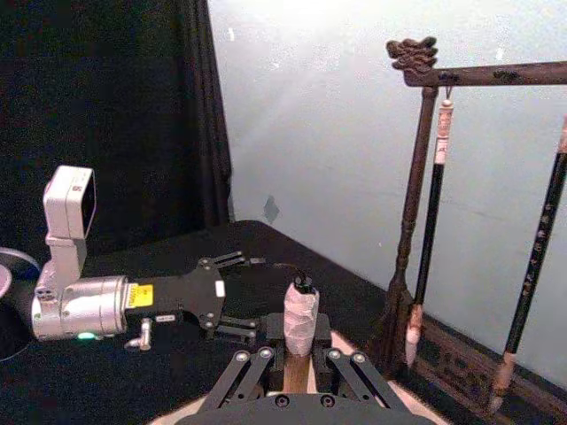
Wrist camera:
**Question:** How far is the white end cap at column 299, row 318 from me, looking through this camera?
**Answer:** Judging by eye, the white end cap at column 299, row 318 is 13.4 centimetres from the camera.

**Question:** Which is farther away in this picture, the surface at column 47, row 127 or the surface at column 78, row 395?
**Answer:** Of the surface at column 47, row 127 and the surface at column 78, row 395, the one sitting further away is the surface at column 47, row 127.

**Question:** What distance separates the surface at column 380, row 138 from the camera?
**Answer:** From the viewpoint of this photo, the surface at column 380, row 138 is 53.2 centimetres away.

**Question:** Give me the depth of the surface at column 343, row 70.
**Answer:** From the viewpoint of this photo, the surface at column 343, row 70 is 56.1 centimetres away.

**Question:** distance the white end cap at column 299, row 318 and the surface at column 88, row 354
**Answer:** As the crow flies, the white end cap at column 299, row 318 to the surface at column 88, row 354 is 46.1 centimetres.

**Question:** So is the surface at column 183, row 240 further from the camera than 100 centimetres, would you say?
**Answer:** no

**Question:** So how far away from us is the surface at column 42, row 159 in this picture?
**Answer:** The range from the camera to the surface at column 42, row 159 is 78.9 centimetres.

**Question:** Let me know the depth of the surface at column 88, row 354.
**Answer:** From the lens, the surface at column 88, row 354 is about 47.3 centimetres away.

